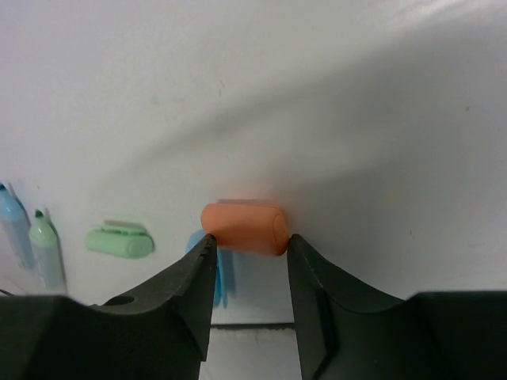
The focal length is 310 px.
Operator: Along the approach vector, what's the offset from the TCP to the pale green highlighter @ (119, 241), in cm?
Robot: 2.3 cm
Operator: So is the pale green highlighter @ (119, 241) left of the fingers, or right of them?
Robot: left
